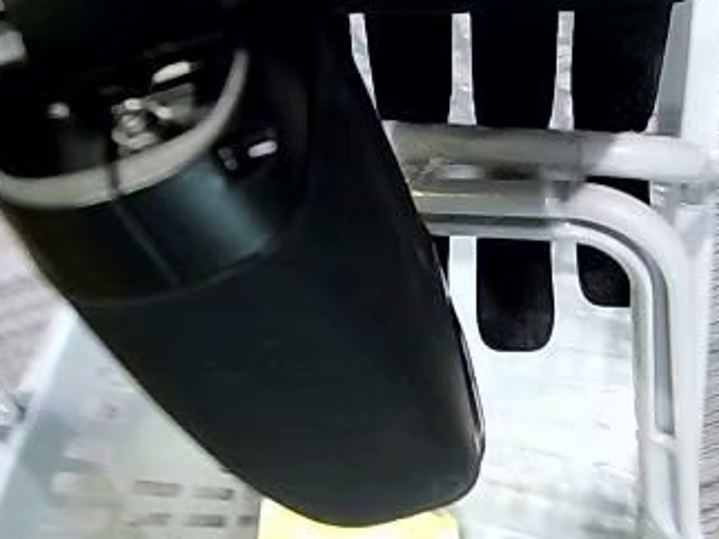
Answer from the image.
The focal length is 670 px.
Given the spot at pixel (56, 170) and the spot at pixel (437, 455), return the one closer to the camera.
the spot at pixel (56, 170)
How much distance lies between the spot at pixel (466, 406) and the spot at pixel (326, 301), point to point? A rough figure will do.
4 cm
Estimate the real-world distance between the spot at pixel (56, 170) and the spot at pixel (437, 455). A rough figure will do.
6 cm
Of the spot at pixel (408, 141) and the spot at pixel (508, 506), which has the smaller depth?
the spot at pixel (408, 141)
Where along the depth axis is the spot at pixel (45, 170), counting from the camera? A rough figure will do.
7 cm
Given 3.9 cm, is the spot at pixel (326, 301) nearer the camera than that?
no
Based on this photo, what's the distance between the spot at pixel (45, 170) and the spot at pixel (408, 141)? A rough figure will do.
6 cm
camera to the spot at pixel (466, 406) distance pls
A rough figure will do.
10 cm
